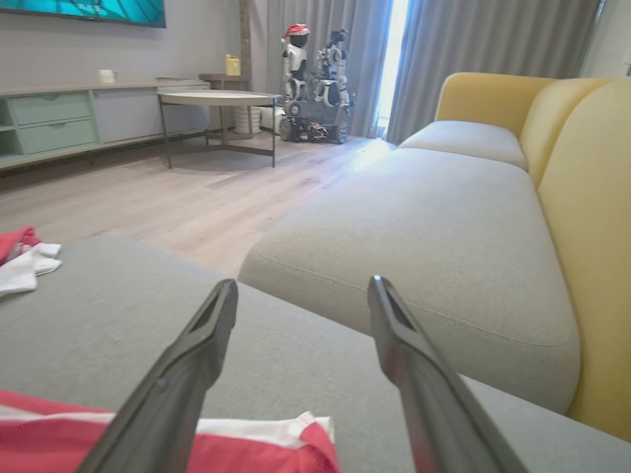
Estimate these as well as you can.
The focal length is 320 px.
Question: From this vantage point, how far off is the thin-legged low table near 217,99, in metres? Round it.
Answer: Estimated at 2.0 m.

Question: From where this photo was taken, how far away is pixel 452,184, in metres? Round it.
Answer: I'd say 0.9 m.

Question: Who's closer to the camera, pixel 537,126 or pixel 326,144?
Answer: Pixel 537,126 is closer.

